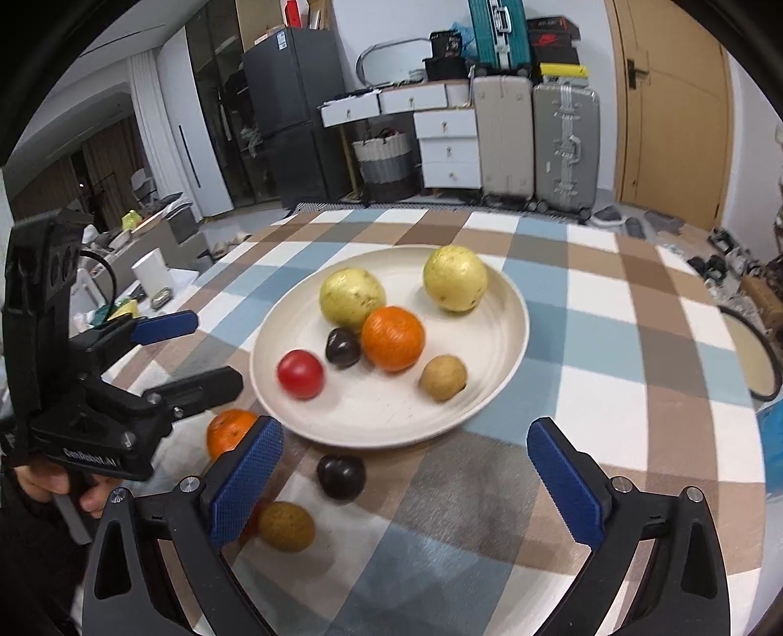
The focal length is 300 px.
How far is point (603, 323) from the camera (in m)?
0.204
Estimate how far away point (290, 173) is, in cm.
192.6
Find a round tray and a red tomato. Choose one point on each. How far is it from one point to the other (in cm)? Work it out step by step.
Round tray: at (365, 407), depth ≈ 18.4 cm
Red tomato: at (300, 372), depth ≈ 17.9 cm
Gap across the image ≈ 4.7 cm
Depth gap = 18.4 − 17.9 = 0.5 cm
Straight-line distance = √(gap across the image² + depth gap²) = √(4.7² + 0.5²) = 4.7 cm
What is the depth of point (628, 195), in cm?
149.3
